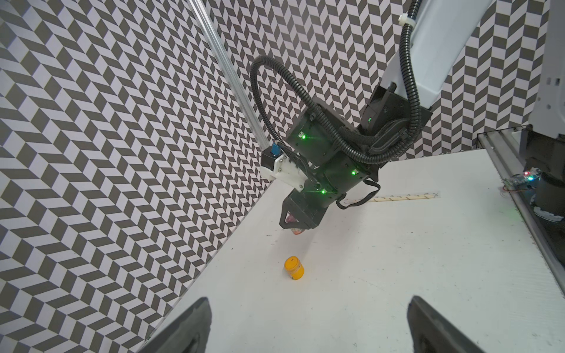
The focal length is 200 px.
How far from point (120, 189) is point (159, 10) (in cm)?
45.6

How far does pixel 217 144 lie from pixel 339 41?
46.9 centimetres

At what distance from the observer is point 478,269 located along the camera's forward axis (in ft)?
0.995

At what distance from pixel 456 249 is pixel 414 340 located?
347 mm

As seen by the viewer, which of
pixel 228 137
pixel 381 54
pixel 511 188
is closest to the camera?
pixel 511 188

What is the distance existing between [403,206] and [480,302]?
0.708 ft

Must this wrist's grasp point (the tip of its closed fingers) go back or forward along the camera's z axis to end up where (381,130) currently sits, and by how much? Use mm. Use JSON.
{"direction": "forward", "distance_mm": 145}

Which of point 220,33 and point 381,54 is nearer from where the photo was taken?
point 381,54

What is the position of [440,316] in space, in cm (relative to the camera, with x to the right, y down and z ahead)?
(5.0, 4.2, 7.0)

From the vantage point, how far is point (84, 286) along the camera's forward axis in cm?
38.1

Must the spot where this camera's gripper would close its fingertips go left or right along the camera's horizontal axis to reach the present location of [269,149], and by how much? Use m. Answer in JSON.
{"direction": "left", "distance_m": 0.056}

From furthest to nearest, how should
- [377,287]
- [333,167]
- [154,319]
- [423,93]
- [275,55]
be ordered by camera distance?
1. [275,55]
2. [154,319]
3. [377,287]
4. [333,167]
5. [423,93]

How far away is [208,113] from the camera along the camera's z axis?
0.634m

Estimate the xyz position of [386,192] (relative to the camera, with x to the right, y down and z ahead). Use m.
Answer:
(0.226, 0.006, 0.515)

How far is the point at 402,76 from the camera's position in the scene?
22.2 centimetres

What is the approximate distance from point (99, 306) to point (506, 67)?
100.2 centimetres

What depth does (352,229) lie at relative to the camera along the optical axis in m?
0.463

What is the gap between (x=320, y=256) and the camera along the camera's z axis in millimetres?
438

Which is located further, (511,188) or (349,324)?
(511,188)

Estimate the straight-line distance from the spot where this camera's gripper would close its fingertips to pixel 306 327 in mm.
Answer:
295

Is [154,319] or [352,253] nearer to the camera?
[352,253]

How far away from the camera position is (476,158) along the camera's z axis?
1.596 feet

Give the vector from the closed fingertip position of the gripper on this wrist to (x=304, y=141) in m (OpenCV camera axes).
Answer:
(0.007, -0.111, 0.169)

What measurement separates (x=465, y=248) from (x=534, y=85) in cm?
42.5

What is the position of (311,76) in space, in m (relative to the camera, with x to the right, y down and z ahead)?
(0.039, -0.338, 0.623)

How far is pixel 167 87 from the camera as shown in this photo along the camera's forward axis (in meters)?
0.531

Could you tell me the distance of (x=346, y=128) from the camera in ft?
0.838
